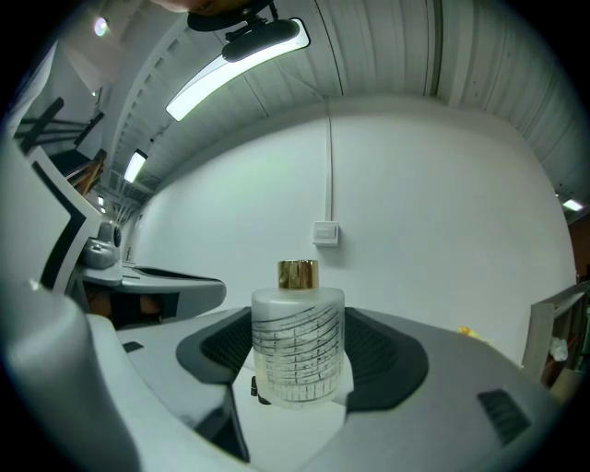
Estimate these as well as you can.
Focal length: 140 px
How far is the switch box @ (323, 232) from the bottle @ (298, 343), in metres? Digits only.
0.44
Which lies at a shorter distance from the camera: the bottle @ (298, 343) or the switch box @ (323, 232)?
bottle
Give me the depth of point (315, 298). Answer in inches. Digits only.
3
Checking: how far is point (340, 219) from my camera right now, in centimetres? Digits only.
53
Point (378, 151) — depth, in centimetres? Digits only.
56
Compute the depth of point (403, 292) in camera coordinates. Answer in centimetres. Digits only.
37
